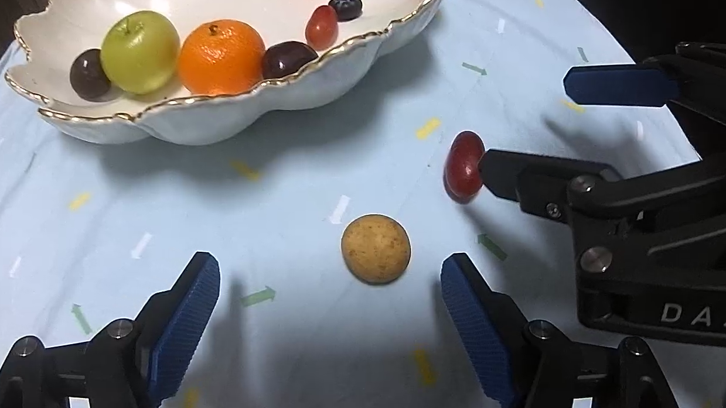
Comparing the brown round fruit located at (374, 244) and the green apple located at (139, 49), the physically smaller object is the brown round fruit.
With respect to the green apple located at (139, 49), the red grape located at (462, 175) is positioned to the right in the frame.
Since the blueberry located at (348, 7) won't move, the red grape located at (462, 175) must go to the left in the image to meet it.
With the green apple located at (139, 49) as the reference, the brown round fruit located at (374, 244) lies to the right in the picture.
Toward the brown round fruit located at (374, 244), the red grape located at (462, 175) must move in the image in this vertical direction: down.
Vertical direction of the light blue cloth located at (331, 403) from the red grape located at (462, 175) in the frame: down
